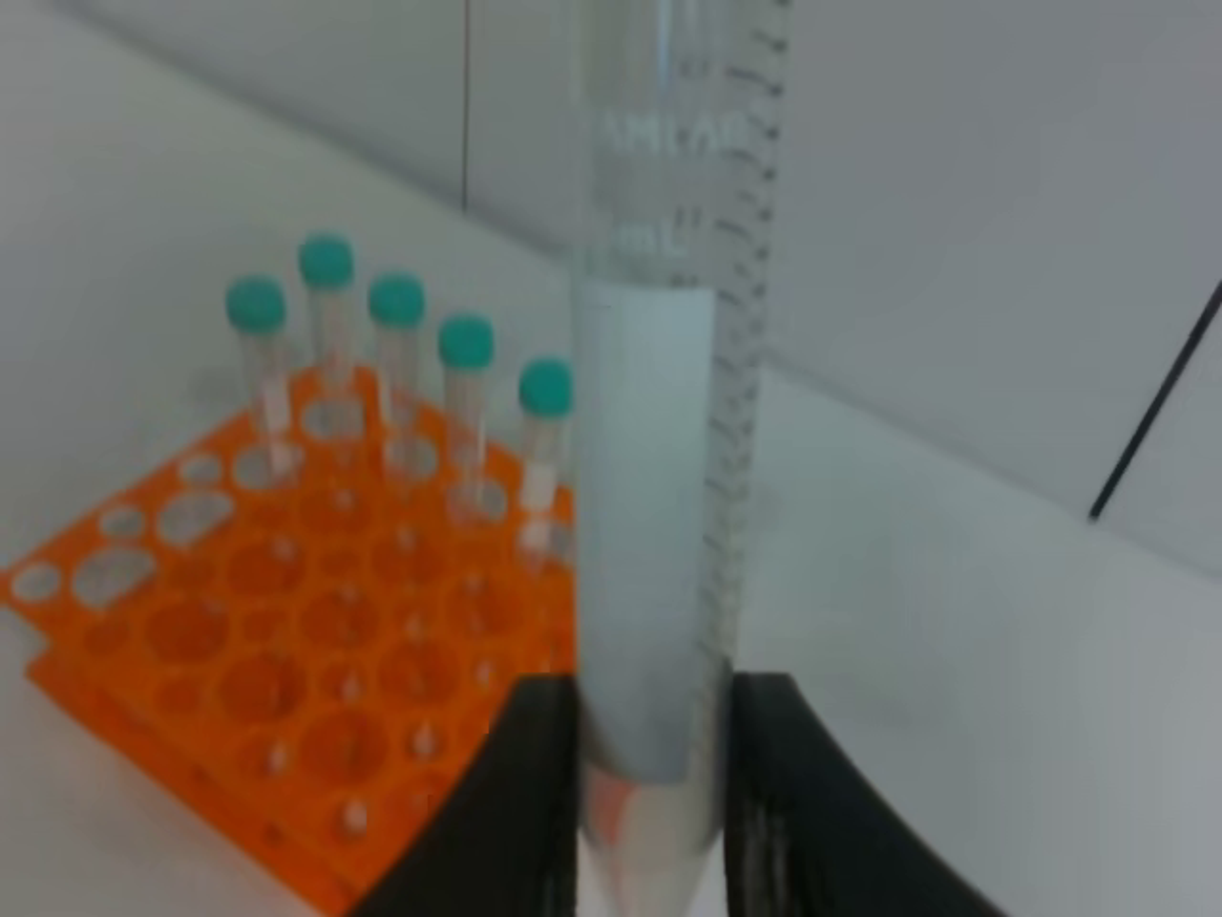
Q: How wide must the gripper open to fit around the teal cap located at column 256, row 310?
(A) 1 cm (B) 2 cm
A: (B)
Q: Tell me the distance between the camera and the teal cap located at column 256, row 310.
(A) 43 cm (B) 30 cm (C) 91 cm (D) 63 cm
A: (A)
